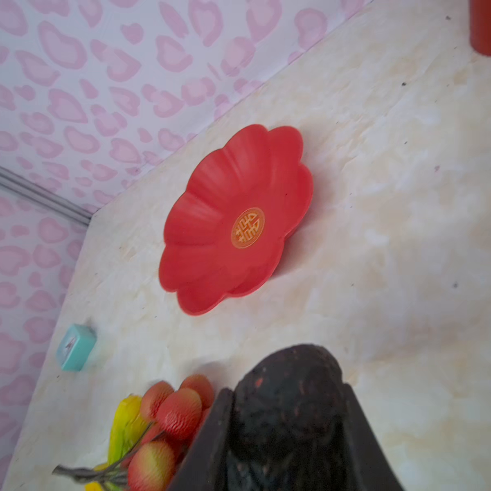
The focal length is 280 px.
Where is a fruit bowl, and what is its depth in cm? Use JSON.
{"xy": [241, 207], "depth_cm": 41.3}
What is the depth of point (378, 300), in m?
0.252
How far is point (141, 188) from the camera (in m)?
0.669
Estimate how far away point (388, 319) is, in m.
0.241
